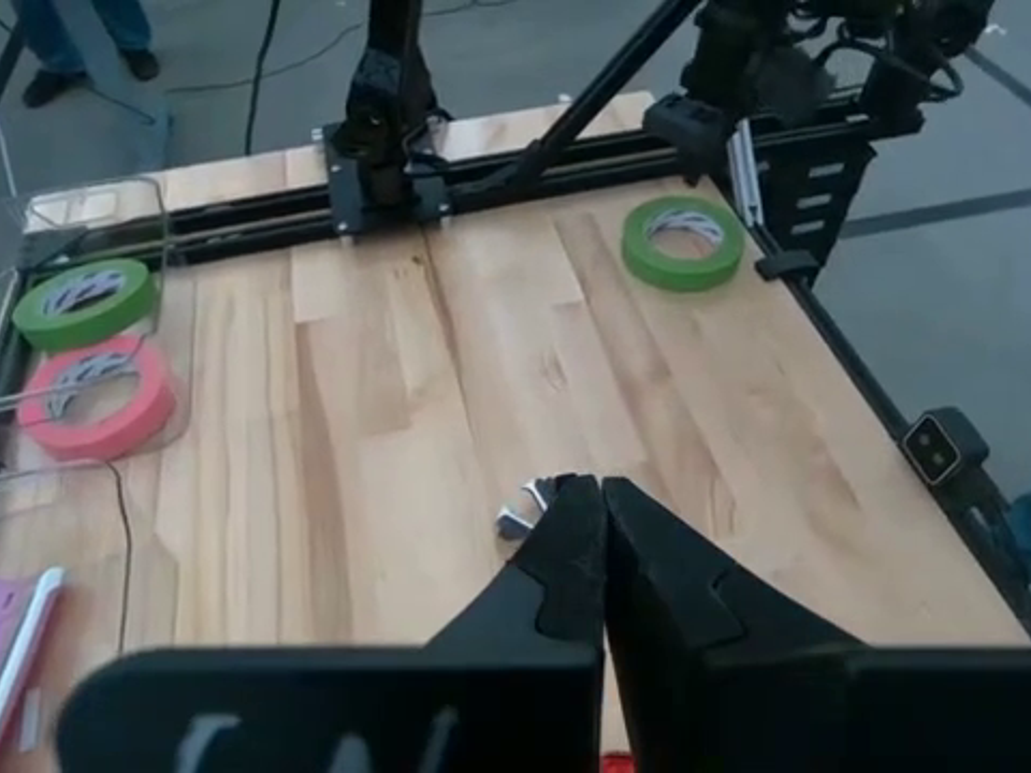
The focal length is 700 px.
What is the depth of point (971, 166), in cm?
216.9
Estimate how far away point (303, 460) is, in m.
0.57
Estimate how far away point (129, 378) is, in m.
0.62
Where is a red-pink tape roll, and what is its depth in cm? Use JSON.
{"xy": [97, 441], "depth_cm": 56.2}
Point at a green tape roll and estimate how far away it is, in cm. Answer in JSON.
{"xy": [97, 297], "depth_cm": 66.7}
